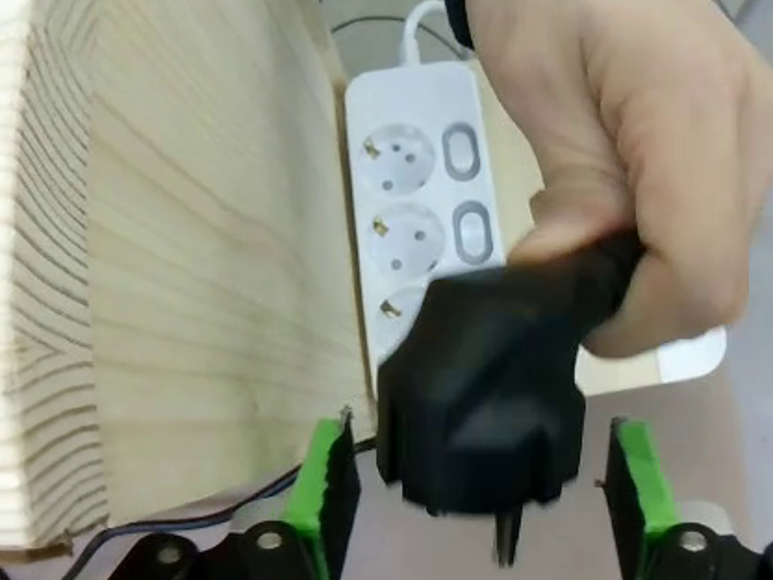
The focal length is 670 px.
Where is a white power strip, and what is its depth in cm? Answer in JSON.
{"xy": [425, 204], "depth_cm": 32.0}
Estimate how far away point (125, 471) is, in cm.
8.0
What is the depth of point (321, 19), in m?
0.286
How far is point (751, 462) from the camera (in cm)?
123.9
